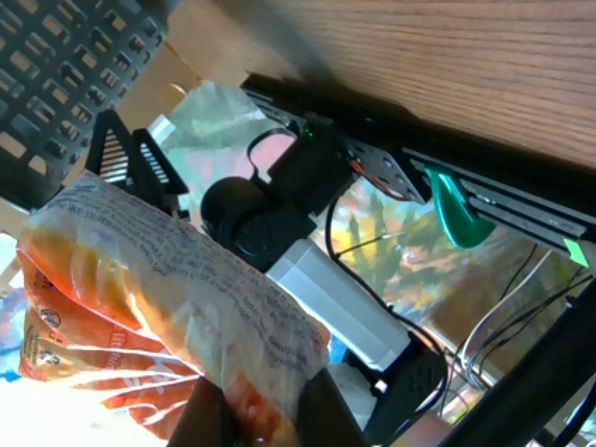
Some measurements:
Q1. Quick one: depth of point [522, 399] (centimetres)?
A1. Around 20.5 cm.

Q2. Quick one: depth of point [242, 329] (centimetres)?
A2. Around 8.2 cm.

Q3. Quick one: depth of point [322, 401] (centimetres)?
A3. Around 7.0 cm.

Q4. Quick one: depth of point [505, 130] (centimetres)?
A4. Around 24.8 cm.

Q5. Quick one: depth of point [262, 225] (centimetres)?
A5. Around 38.1 cm.

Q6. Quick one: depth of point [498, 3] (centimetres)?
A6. Around 17.8 cm.

